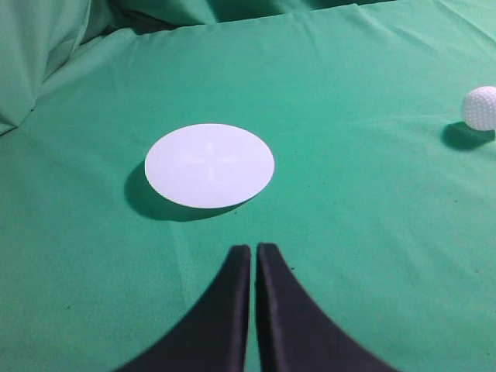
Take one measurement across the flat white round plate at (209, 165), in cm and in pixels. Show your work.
Physical size ≈ 9.7 cm
Edge pixels: (145, 166), (274, 166)
Apparent size = 274 - 145 = 129 px
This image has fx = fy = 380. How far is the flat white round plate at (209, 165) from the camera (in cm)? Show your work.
Depth = focal length × physical size / apparent size = 380 × 9.7 / 129 = 28.6 cm
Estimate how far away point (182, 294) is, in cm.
21.0
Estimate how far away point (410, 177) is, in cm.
26.7
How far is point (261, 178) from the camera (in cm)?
27.4
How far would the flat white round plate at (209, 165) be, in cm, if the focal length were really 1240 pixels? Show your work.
Depth = focal length × physical size / apparent size = 1240 × 9.7 / 129 = 93.2 cm
